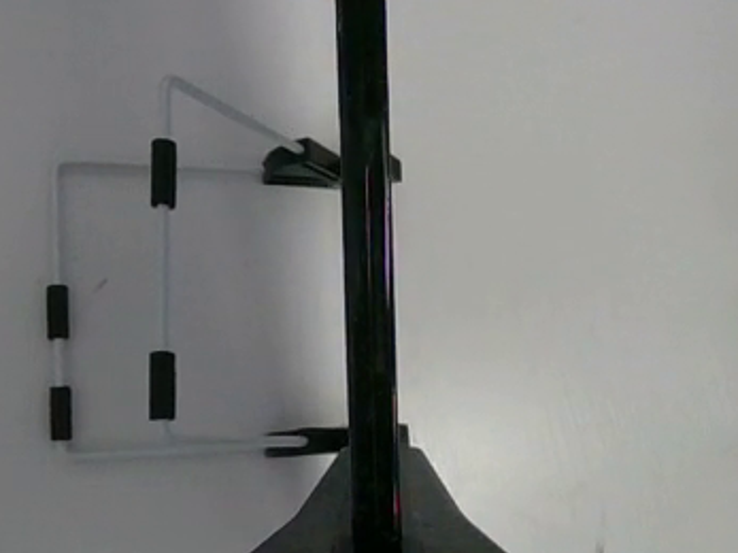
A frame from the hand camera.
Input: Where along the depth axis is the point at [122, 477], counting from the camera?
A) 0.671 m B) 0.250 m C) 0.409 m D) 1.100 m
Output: C
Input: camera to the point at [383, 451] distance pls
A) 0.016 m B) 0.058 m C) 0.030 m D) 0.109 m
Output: D
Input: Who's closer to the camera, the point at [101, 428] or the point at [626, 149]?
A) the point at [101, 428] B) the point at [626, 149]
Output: A
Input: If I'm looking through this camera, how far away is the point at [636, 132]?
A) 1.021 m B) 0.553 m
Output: B
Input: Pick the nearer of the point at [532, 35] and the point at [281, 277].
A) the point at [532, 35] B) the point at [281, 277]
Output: B
